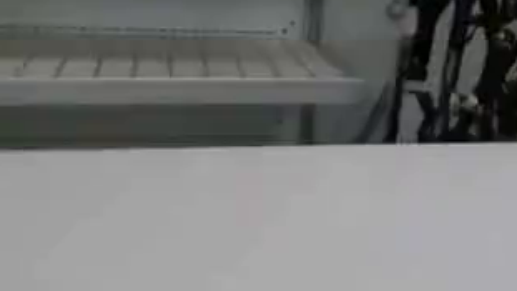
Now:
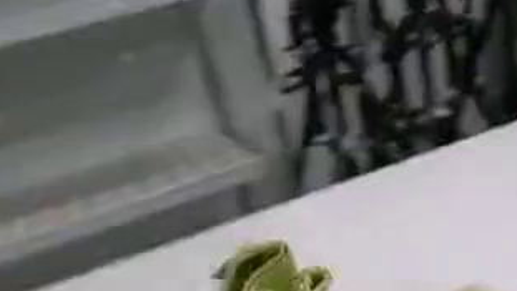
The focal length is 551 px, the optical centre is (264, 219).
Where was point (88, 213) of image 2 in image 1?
[131, 79]
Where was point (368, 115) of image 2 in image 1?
[487, 75]
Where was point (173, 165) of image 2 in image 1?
[243, 58]
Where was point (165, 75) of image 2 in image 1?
out of view
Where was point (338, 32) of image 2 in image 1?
out of view
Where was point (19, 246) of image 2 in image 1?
[37, 91]
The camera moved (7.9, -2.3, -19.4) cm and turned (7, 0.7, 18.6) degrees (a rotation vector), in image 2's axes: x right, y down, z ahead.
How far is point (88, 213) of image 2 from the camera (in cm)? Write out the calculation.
In image 1: (131, 79)
Lens distortion: small
Without the rotation = (131, 79) rotated by (-7, -0.7, -18.6) degrees = (100, 197)
Disparity in y = 197 - 213 = -16 px
Pixels from centre = 197 - 219 = -22 px
Depth = (focal length · move down - pixels from centre · move ahead) / disparity = (551 · (-2.3) - (-22) · (-19.4)) / (-16) = (-1267.3 - 426.8) / (-16) = -1694.1 / (-16) = 105.9 cm
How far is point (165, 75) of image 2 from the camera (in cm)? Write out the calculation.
In image 1: out of view, so can't triangulate
Estimated depth ≈ 137.0 cm
